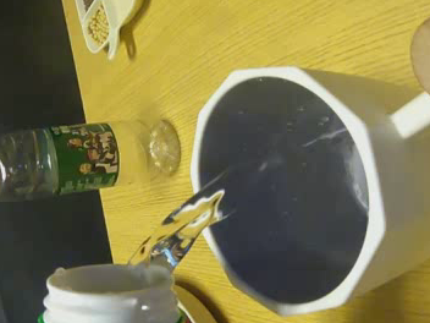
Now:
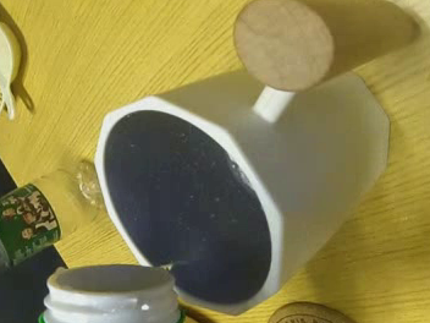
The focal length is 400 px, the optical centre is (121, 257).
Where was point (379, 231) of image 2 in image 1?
[429, 292]
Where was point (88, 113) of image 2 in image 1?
[187, 78]
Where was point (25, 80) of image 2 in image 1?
[136, 27]
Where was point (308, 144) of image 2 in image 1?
[425, 174]
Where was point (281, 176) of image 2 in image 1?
[395, 192]
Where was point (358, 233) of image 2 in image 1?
[409, 283]
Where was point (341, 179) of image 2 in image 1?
out of view
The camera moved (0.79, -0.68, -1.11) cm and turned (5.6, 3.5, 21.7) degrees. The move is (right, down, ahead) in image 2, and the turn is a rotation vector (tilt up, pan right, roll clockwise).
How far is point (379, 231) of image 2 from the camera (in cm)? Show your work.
Same point in image 1: (429, 292)
Lens distortion: too large to triangulate
Estimated depth ≈ 16.6 cm
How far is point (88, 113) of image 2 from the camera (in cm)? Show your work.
Same point in image 1: (187, 78)
Lens distortion: too large to triangulate
Estimated depth ≈ 31.5 cm
